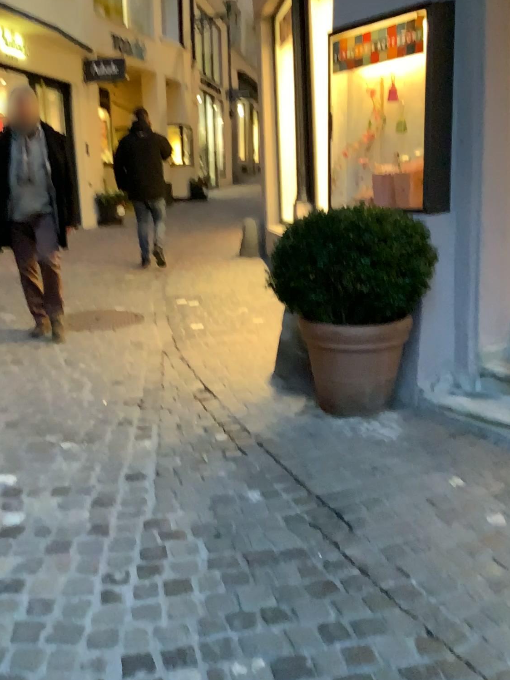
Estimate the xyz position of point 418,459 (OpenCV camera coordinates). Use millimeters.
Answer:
(687, 502, 3081)

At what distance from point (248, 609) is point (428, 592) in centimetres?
54

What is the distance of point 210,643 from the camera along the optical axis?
1.92 meters

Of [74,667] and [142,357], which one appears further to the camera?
[142,357]

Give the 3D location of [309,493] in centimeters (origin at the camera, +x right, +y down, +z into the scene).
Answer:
(21, 59, 279)

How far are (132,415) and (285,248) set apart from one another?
1149mm

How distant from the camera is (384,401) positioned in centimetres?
363

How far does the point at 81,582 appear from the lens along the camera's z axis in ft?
7.20

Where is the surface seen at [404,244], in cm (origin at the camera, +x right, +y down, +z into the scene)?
(68, -43, 331)

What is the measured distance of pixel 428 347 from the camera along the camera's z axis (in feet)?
12.2

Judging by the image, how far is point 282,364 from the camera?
14.0 ft

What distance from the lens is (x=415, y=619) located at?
6.68 feet

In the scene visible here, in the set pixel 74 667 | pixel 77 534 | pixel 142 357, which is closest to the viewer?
pixel 74 667

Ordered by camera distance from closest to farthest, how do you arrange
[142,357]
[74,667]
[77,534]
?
1. [74,667]
2. [77,534]
3. [142,357]

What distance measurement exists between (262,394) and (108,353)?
132 cm

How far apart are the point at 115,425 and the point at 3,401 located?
0.74 metres

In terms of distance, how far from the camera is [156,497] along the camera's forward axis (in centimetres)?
276

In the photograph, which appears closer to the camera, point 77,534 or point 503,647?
point 503,647

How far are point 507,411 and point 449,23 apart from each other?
1833 millimetres

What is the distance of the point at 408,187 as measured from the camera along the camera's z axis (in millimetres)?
3711

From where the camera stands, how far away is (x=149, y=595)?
213 cm

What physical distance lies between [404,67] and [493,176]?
71 centimetres
